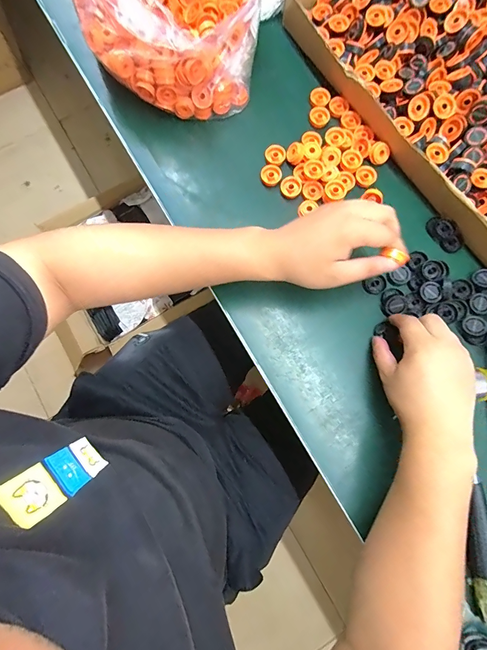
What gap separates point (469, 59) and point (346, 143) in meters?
0.176

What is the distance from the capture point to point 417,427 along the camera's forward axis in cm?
31.1

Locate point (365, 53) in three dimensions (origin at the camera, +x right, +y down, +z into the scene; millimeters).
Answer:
(157, -349, 438)

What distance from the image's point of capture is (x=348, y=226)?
1.021 feet

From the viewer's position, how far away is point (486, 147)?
0.402m

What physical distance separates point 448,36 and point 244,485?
0.672m

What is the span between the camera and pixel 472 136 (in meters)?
0.403

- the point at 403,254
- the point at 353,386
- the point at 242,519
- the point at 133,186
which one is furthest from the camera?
the point at 133,186

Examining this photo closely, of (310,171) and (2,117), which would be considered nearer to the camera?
(310,171)

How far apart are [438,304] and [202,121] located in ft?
1.252

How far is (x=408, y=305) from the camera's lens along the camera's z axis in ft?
1.332

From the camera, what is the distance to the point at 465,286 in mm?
406

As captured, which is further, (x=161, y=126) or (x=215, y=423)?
(x=215, y=423)

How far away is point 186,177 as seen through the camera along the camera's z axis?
438mm

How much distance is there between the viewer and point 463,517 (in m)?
0.297

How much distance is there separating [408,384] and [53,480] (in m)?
0.313

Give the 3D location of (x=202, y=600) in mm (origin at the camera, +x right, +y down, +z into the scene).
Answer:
(-37, 244, 302)

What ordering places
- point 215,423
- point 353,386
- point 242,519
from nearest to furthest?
point 353,386 → point 242,519 → point 215,423

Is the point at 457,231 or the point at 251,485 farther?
the point at 251,485

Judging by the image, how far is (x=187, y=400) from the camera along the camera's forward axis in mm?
554

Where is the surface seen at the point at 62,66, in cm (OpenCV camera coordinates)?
(-70.7, -101.1, 133.4)

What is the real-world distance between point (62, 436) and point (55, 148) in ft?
4.467

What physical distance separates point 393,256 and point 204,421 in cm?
37.8
